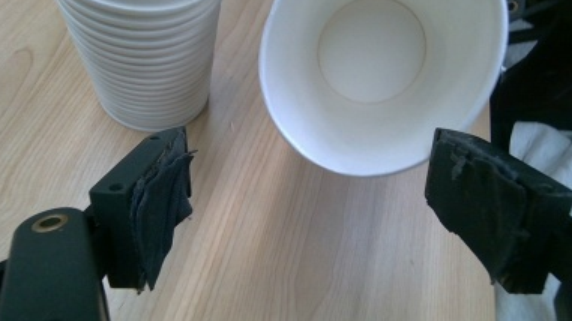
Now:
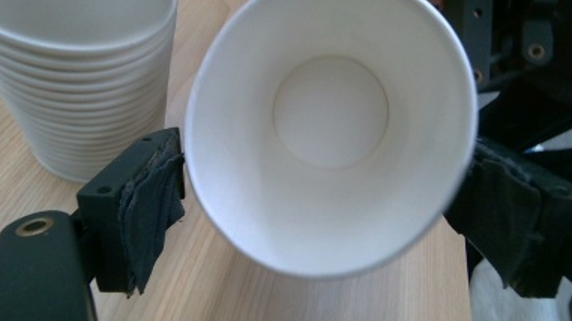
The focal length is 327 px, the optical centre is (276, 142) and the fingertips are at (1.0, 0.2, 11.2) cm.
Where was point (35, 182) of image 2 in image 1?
[107, 131]
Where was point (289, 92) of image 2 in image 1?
[332, 34]
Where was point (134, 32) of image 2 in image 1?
out of view
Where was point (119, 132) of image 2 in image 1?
[179, 83]
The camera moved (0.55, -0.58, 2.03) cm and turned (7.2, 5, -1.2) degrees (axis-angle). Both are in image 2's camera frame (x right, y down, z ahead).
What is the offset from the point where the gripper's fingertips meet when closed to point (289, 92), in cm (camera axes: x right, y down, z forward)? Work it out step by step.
Match in image 1: (332, 34)
Lens distortion: small, but the shift is too small to rely on once the turn is undone
Depth by eye ~ 11.0 cm
Right of the camera = (x - centre x) * depth / focal length = (289 - 276) * 11.0 / 327 = 0.4 cm
Down from the camera = (y - centre y) * depth / focal length = (92 - 142) * 11.0 / 327 = -1.7 cm
From the fingertips = (right, down, depth) - fingertips = (0.4, -1.7, 11.0) - (1.0, 0.2, 11.2) = (-0.6, -1.9, -0.2) cm
Between the fingers? no
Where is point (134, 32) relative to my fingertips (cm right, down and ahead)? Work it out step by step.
Match in image 1: out of view, so can't triangulate
Depth by eye ~ 11.1 cm
Right of the camera = (x - centre x) * depth / focal length = (134 - 276) * 11.1 / 327 = -4.8 cm
Down from the camera = (y - centre y) * depth / focal length = (32 - 142) * 11.1 / 327 = -3.7 cm
From the fingertips = (right, down, depth) - fingertips = (-4.8, -3.7, 11.1) - (1.0, 0.2, 11.2) = (-5.8, -3.9, -0.1) cm
Between the fingers? no
